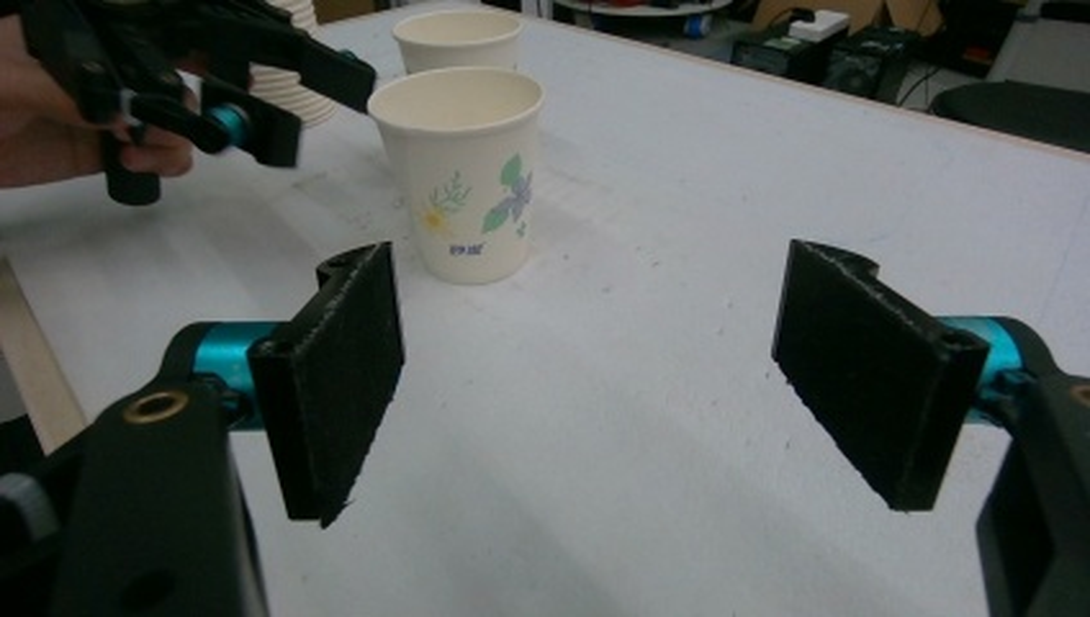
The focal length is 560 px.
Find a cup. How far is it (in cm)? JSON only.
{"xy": [456, 114], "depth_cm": 27.6}
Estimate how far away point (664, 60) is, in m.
0.507
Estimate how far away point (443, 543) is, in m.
0.170
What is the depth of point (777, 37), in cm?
151.2
